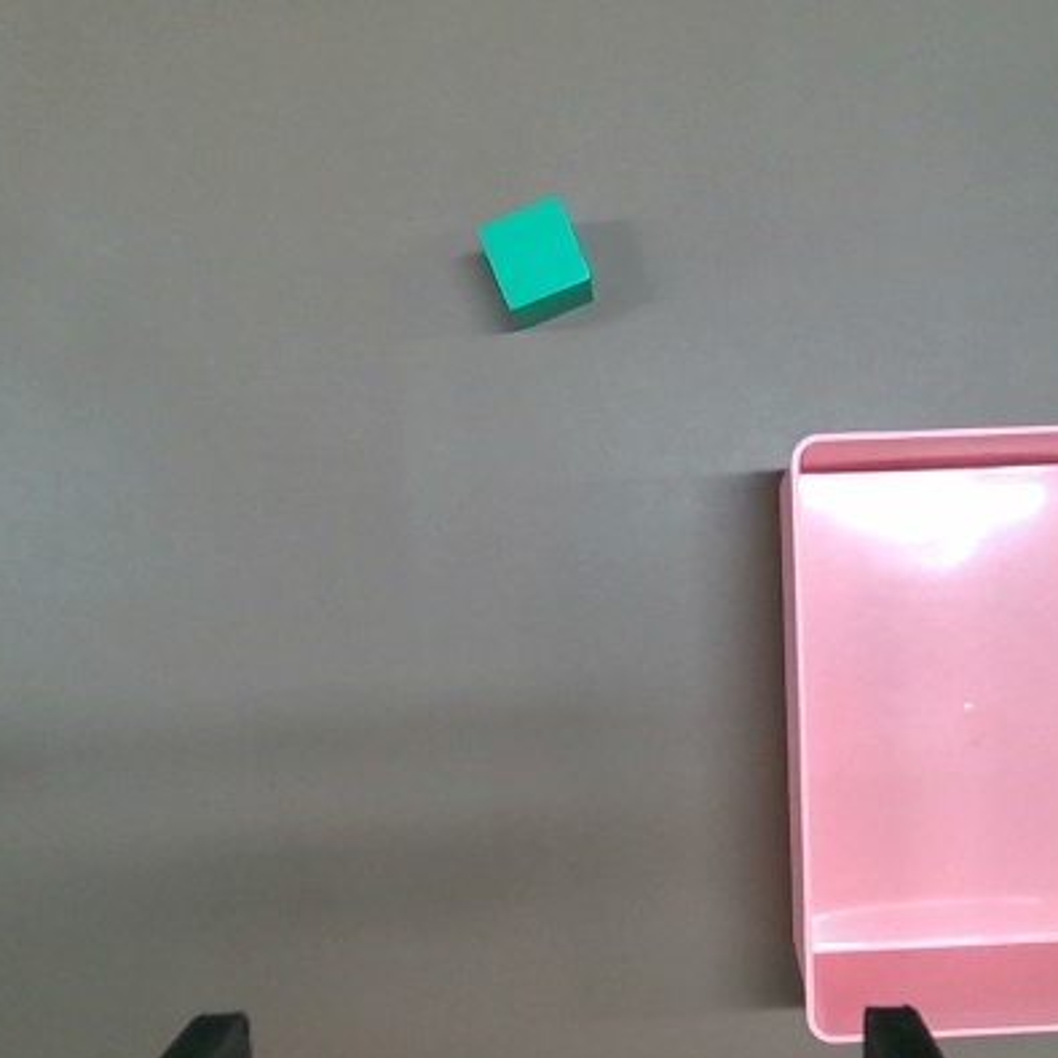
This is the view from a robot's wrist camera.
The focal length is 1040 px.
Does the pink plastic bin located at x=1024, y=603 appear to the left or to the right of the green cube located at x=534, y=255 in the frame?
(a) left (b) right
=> b
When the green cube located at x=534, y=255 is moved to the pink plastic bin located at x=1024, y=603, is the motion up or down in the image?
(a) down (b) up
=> a
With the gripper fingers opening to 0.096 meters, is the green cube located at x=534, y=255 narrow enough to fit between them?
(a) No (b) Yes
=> b
